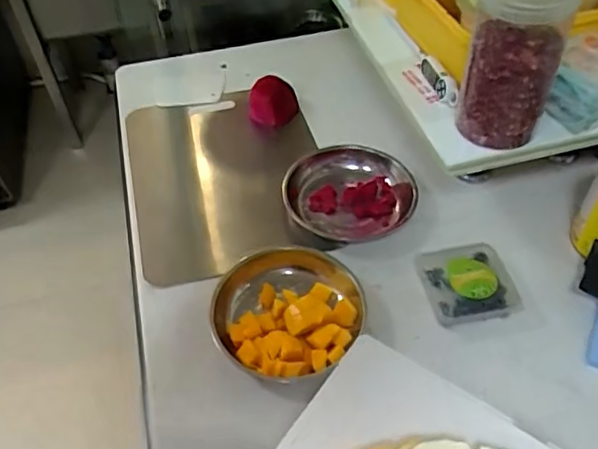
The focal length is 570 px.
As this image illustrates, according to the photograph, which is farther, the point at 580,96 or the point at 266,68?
the point at 266,68

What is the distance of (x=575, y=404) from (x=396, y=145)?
1.769 ft

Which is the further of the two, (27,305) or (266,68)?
(27,305)

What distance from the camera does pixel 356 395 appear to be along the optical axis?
492mm

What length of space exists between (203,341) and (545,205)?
52.1 centimetres

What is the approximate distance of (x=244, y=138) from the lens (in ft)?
3.258

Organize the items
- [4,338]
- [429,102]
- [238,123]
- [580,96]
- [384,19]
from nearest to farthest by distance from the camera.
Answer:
[580,96] < [429,102] < [384,19] < [238,123] < [4,338]

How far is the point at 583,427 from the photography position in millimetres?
619

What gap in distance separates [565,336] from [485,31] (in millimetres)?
370

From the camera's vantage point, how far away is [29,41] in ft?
6.890

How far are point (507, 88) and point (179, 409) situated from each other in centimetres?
51.2

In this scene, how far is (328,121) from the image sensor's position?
1.056 m

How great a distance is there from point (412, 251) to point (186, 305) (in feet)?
1.035

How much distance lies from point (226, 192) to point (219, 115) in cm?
21.1

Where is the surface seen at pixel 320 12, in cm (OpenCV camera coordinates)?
(9.1, -91.5, 247.4)

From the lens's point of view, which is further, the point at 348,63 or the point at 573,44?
the point at 348,63

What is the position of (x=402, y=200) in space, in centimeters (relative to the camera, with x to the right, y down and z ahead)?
(15.0, -3.4, 82.9)

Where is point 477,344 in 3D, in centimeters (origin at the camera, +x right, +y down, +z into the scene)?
(21.7, 14.5, 69.7)

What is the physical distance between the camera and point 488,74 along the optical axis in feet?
2.028

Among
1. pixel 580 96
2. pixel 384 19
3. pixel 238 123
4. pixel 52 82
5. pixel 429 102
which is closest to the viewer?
pixel 580 96

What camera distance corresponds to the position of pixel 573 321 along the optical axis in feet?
2.315

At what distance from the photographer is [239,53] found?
3.590ft

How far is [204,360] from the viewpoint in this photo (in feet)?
2.333
